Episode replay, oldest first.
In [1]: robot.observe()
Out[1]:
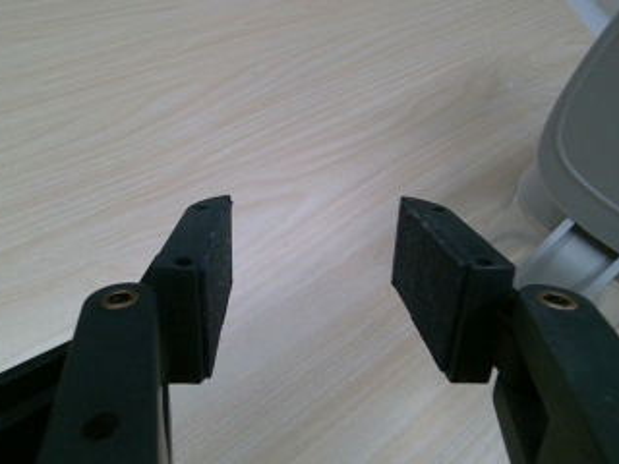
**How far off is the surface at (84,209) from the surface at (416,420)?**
Somewhere around 8.1 in.

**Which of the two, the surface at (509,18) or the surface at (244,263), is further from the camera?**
The surface at (509,18) is the farther one.

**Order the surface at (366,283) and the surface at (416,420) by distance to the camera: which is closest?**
The surface at (416,420), it seems.

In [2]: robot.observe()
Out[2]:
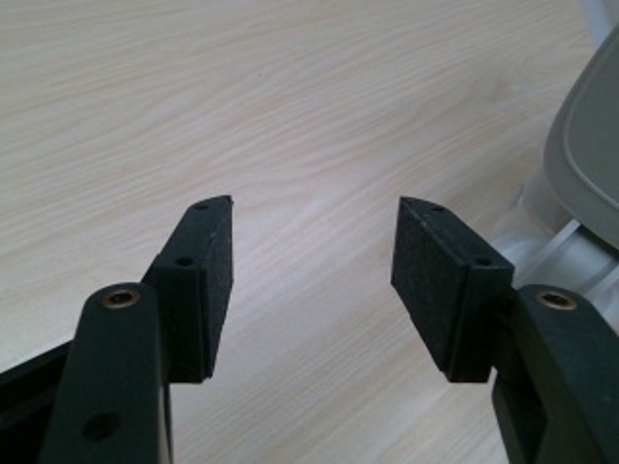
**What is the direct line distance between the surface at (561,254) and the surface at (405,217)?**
roughly 2.9 in

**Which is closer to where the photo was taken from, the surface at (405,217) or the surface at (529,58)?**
The surface at (405,217), I think.

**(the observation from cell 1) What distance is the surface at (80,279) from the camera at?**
Approximately 8.1 in.

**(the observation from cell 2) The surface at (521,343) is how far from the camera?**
Somewhere near 2.9 in.

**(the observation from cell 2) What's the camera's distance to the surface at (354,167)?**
11.2 in, roughly.

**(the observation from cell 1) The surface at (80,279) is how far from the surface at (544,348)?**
About 8.1 in.

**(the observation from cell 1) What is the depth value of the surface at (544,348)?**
About 2.6 in from the camera.

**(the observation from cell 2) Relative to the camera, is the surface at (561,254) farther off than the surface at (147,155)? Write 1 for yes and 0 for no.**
0

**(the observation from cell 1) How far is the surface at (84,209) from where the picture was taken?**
The depth is 9.1 in.

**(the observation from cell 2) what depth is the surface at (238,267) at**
8.9 in from the camera.

